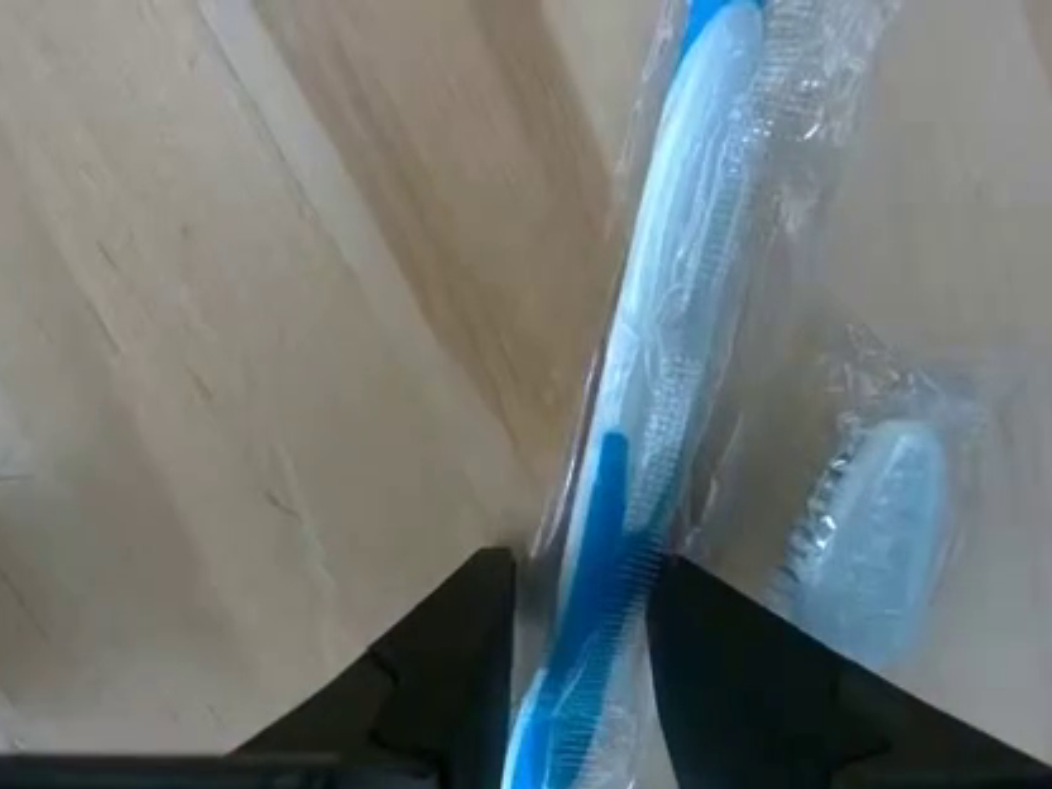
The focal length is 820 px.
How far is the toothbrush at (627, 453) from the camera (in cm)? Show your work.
Physical size: about 1.2 cm
Endpoints: (587, 444), (683, 467)
Size in pixels = sqrt((683 - 587)^2 + (467 - 444)^2) = 99 px
Distance from the camera = focal length * physical size / size in pixels = 820 * 1.2 / 99 = 9.9 cm
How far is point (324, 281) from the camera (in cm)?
9.6
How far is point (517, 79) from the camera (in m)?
0.093
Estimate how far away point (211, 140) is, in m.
0.092
